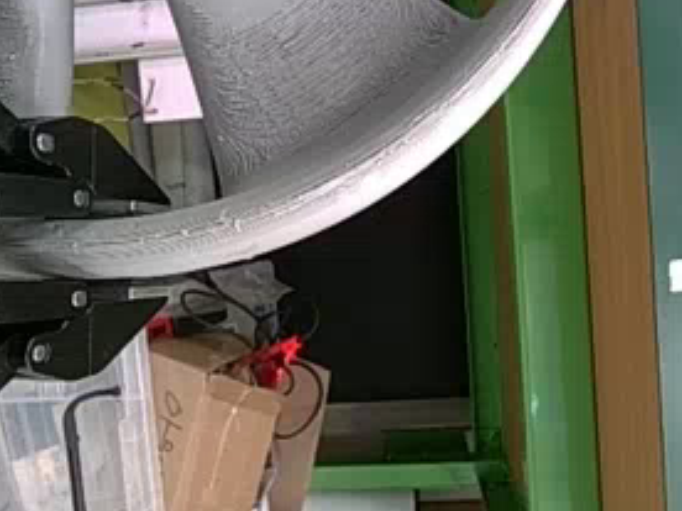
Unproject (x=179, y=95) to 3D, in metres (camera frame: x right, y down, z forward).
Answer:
(-0.265, -0.265, 0.896)

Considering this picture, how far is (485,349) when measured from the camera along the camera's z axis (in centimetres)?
109.2

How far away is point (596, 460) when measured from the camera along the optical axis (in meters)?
0.44

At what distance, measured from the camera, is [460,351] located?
4.021 ft

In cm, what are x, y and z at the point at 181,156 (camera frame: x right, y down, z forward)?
(-33.8, -21.2, 116.6)

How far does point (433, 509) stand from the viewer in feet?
4.07

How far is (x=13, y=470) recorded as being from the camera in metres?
0.71

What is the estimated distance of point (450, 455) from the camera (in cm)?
114.1

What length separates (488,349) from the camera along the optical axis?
1085 millimetres

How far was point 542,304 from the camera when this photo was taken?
1.440 feet

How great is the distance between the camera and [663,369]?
1.009 feet

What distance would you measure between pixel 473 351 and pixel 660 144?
861mm

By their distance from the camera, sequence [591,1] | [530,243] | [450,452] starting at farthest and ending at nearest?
[450,452], [530,243], [591,1]

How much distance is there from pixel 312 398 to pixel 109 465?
0.947 ft

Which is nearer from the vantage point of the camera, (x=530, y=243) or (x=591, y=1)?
(x=591, y=1)

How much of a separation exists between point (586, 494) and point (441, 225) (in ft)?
2.64

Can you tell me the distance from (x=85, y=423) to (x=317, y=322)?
1.834ft

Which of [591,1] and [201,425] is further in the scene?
[201,425]

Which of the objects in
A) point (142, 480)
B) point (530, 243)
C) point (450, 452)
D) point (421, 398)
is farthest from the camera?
point (421, 398)

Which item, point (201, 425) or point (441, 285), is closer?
point (201, 425)

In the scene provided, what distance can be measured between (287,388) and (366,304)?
46.1 cm

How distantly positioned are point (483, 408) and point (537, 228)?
0.78 meters

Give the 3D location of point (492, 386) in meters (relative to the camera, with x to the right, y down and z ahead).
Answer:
(0.317, 0.273, 1.093)
